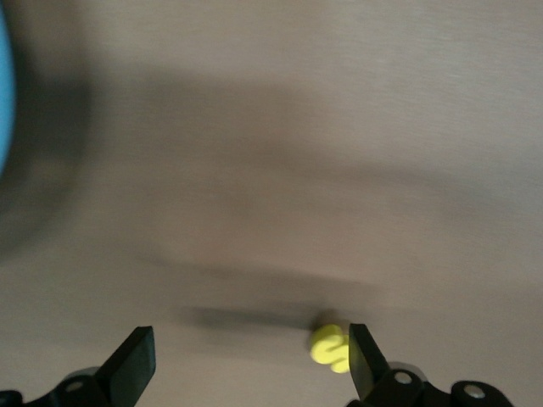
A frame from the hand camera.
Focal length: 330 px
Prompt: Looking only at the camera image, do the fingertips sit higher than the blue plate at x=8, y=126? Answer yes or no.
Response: no

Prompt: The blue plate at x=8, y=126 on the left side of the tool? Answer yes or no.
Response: yes

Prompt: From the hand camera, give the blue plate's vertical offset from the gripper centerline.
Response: up 94 millimetres

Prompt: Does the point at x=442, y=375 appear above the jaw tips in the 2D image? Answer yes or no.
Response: no

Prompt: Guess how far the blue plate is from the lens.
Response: 111 millimetres

